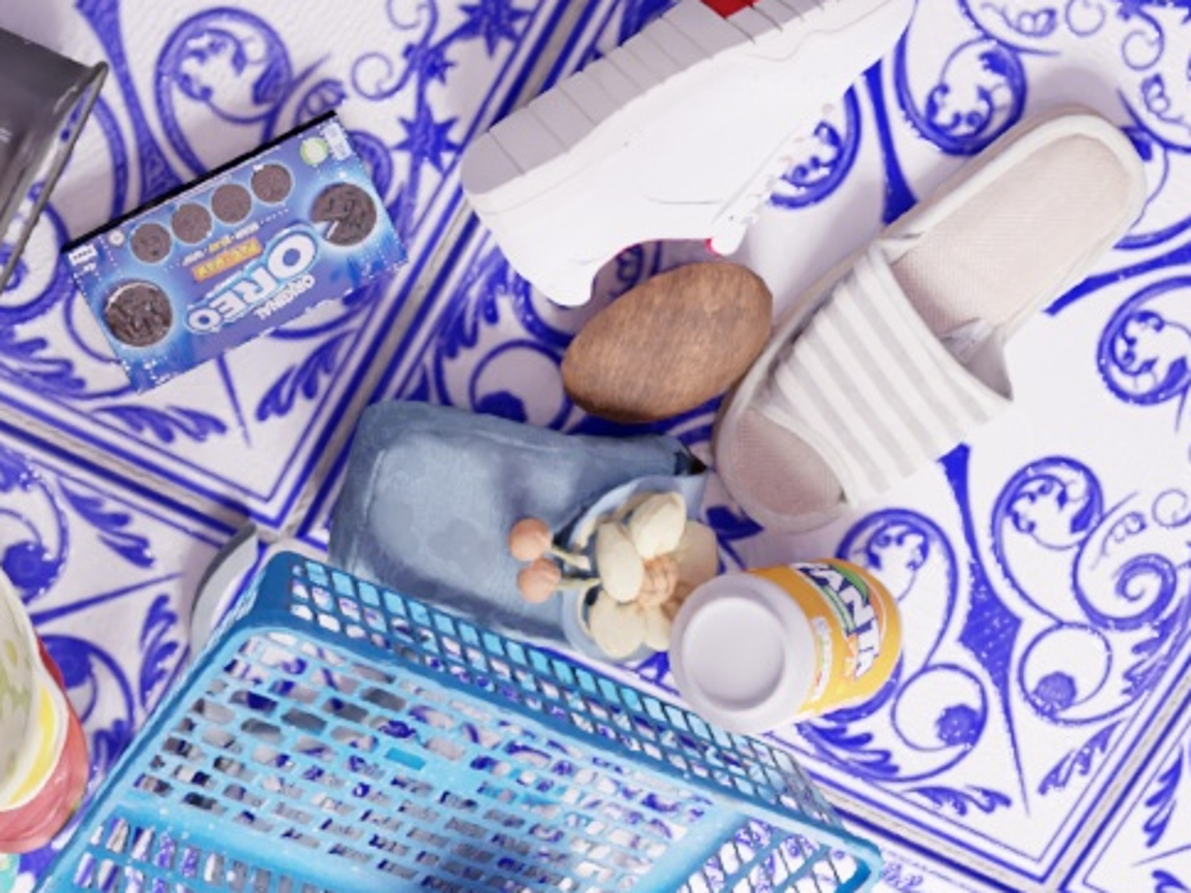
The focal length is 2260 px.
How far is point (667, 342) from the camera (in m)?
1.109
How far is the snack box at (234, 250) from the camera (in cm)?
109.3
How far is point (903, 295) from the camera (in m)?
1.130
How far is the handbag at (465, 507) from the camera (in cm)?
112.2
